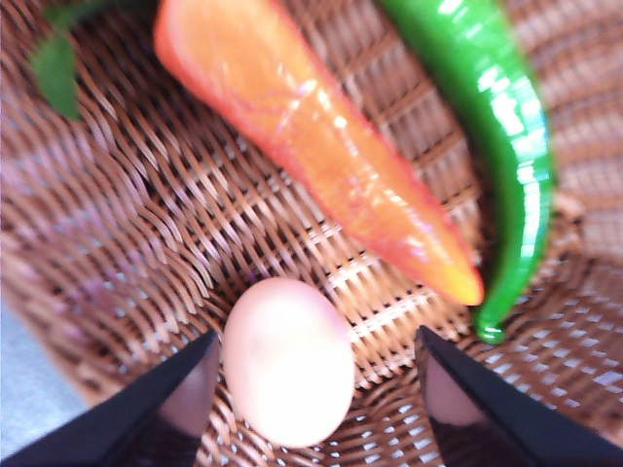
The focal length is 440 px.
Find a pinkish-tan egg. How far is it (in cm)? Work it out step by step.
Pixel: (289, 361)
Edge pixels: (288, 279), (288, 447)
Size in the image = 447 - 279 = 168 px
Real size ≈ 5.4 cm
Depth = focal length × real size / size in the image = 440 × 5.4 / 168 = 14.1 cm
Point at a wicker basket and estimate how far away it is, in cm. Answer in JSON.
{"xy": [147, 224], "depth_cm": 16.0}
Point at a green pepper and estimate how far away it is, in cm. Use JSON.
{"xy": [496, 146], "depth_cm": 14.5}
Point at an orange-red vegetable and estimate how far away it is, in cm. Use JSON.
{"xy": [321, 157], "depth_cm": 13.8}
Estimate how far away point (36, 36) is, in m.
0.149
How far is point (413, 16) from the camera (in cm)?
13.2
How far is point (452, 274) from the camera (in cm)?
15.5
